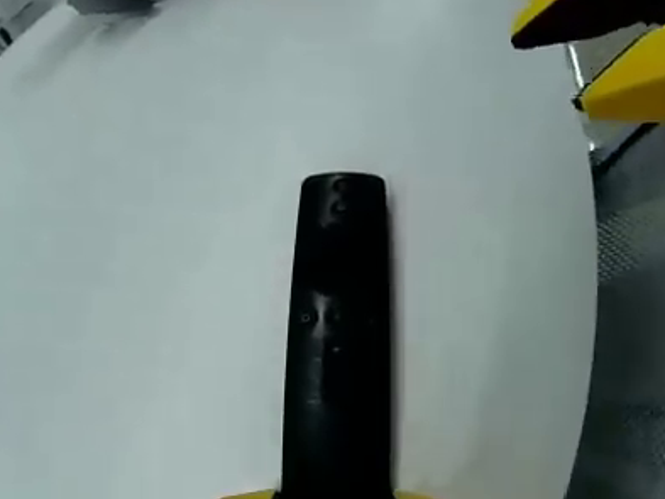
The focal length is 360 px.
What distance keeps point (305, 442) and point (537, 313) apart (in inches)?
4.41

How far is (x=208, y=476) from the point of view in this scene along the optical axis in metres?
0.114

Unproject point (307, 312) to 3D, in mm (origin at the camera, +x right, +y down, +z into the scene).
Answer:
(-9, 21, 121)

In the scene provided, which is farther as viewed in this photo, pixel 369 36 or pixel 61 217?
pixel 369 36

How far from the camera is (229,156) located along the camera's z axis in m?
0.187

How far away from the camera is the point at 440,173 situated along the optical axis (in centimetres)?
17.4

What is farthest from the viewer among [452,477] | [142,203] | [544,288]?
[142,203]

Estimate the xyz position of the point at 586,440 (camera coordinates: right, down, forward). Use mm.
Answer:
(111, 77, 109)

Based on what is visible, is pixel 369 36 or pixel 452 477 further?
pixel 369 36

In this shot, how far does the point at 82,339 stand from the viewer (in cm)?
14.4

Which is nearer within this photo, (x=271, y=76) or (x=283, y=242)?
(x=283, y=242)

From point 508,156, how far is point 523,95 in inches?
2.80

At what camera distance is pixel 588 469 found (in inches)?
4.03

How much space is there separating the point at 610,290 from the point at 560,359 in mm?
53

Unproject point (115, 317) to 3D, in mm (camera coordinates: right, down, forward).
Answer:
(-105, 28, 148)

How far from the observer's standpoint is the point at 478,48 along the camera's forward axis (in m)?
0.235

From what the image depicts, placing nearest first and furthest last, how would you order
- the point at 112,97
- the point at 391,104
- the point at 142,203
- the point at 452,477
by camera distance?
1. the point at 452,477
2. the point at 142,203
3. the point at 391,104
4. the point at 112,97

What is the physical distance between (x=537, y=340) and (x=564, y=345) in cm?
1.5

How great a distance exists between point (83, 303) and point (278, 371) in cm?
11.3

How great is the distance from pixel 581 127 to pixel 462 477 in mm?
230

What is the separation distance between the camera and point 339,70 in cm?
21.9

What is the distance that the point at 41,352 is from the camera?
5.58 inches

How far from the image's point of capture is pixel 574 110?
0.665 ft
